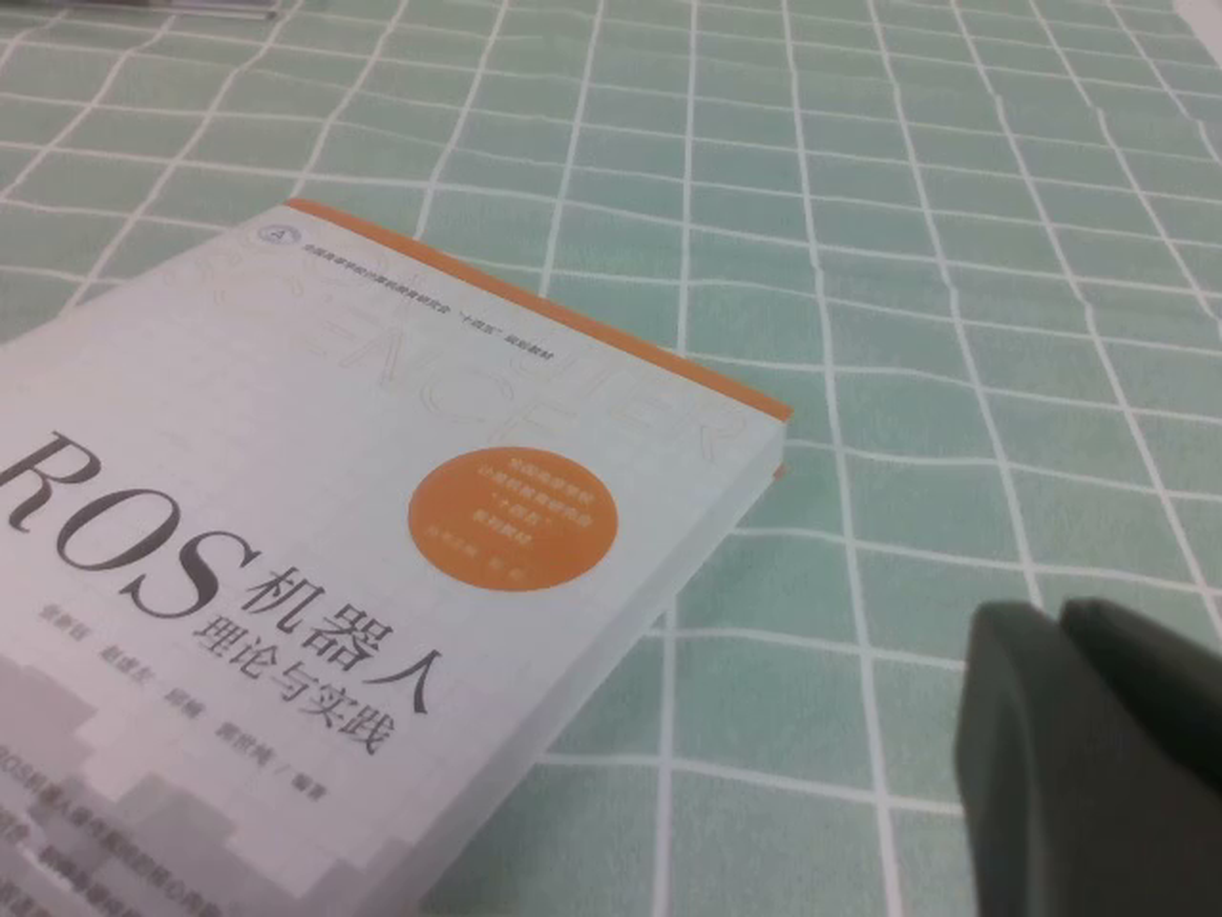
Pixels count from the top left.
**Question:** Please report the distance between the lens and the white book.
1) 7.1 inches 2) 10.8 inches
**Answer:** 2)

